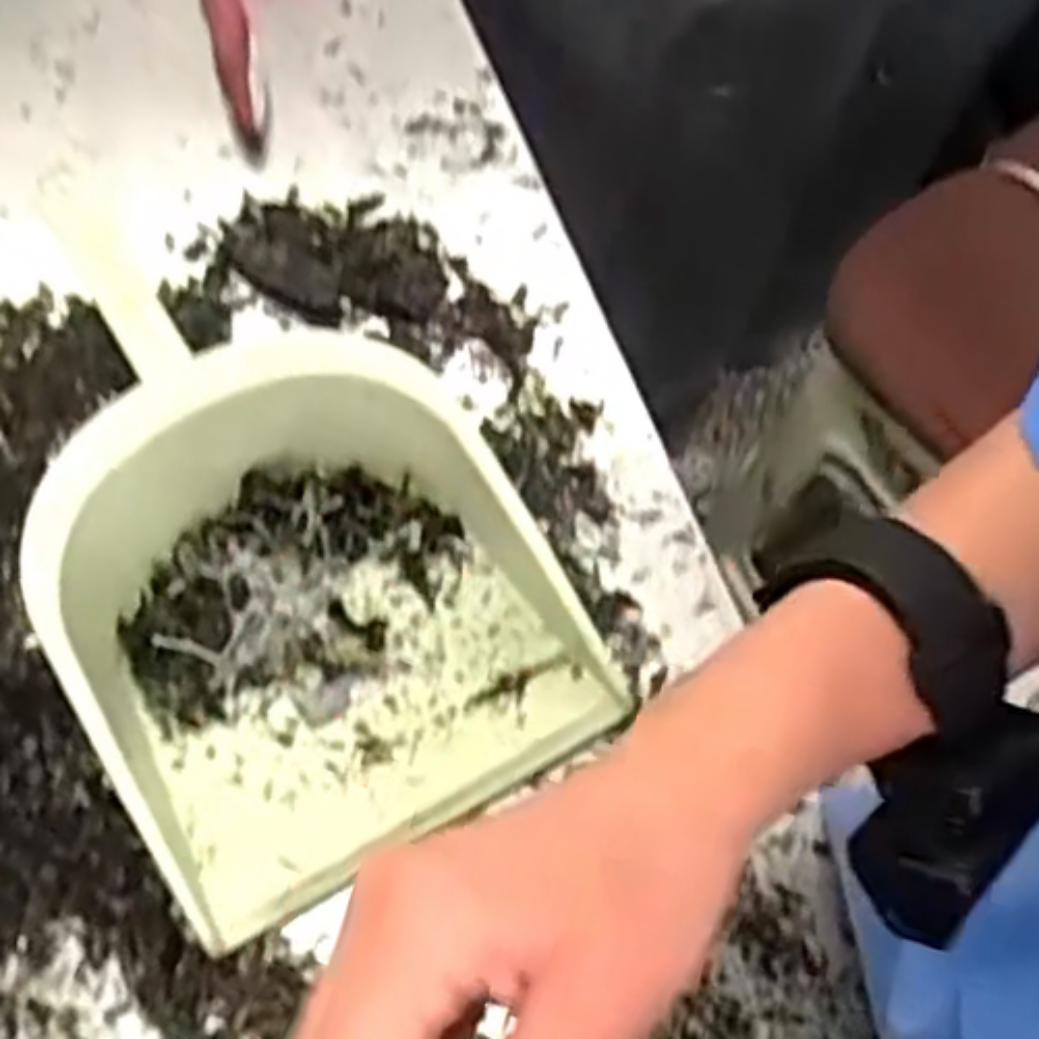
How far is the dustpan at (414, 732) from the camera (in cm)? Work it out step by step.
Endpoints: (53, 180), (420, 834)
Real size ≈ 34.3 cm
Size in the image = √((420 − 53)² + (834 − 180)²) = 750 px
Focal length ≈ 1360 px
Distance from the camera = focal length × real size ÷ size in the image = 1360 × 34.3 ÷ 750 = 62.2 cm
